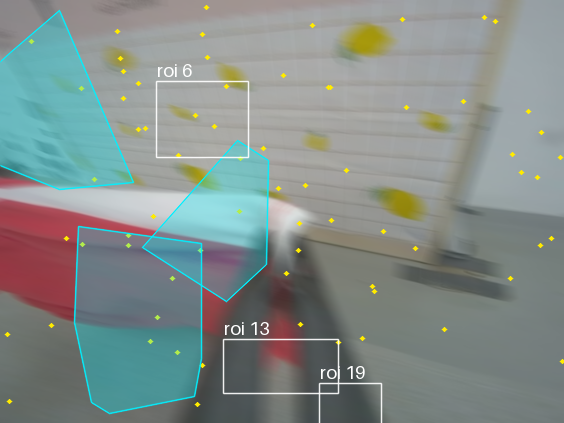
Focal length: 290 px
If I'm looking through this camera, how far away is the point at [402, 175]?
25.4 inches

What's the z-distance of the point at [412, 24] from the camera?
18.1 inches

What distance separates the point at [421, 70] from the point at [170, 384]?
23.2 inches

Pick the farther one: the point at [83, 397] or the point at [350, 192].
The point at [350, 192]

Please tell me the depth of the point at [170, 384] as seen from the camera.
12.2 inches

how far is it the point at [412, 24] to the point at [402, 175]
11.5 inches

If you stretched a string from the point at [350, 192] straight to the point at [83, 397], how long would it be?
24.7 inches

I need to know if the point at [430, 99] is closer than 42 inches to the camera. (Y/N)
Y

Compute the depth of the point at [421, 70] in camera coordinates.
19.5 inches

